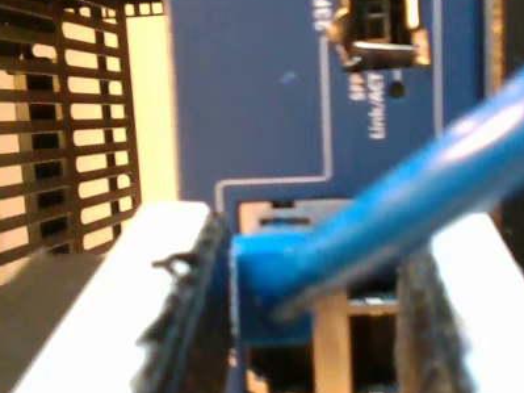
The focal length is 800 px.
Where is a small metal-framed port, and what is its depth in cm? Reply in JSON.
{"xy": [376, 32], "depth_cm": 11.0}
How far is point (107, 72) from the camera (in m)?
0.48
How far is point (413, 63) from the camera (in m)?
0.11
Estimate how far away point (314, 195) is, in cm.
11.4
